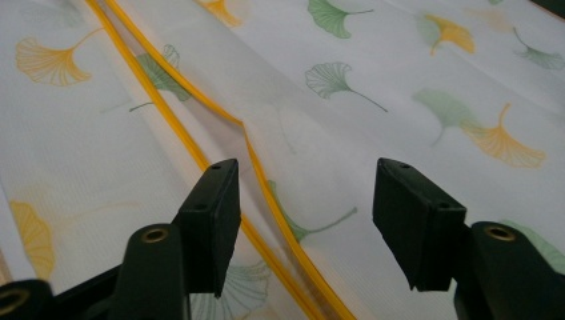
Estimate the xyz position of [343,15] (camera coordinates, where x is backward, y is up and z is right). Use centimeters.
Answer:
(-26.8, 13.4, 5.7)

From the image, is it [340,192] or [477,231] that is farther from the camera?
[340,192]

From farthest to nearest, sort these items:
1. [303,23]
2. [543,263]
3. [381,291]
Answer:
[303,23], [381,291], [543,263]

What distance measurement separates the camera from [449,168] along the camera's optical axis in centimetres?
19.4

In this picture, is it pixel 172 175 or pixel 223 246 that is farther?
pixel 172 175

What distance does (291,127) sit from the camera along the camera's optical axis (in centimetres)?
18.9

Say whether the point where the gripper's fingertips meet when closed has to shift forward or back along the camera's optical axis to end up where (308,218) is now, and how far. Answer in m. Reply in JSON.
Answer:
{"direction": "forward", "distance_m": 0.046}

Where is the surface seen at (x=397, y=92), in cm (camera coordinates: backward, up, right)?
(-22.5, 5.2, 9.0)

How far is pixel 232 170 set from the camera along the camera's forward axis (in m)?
0.09

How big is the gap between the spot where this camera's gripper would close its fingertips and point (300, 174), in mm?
59

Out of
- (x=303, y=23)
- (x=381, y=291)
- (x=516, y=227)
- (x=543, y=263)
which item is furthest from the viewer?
(x=303, y=23)

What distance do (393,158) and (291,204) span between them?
0.259 ft

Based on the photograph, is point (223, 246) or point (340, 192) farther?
point (340, 192)

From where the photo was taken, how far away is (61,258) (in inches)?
5.16

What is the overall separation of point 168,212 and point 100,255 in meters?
0.04

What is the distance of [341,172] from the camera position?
17.7cm

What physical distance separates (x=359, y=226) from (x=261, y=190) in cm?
5.8

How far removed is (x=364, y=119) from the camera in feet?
0.67

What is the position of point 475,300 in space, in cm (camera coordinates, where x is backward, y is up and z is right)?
(-6.1, -3.0, 4.1)

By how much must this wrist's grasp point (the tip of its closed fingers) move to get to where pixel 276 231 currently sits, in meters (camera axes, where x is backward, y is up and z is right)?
(-0.041, -0.031, -0.012)

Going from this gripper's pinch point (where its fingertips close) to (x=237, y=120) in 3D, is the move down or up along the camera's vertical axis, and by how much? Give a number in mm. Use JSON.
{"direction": "up", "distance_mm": 31}

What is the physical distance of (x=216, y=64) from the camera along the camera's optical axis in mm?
207

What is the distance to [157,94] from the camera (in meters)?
0.18

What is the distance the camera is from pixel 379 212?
0.314 feet

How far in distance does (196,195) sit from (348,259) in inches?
4.05

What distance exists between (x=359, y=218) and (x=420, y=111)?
10.7 centimetres

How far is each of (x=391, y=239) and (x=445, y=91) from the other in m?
0.20
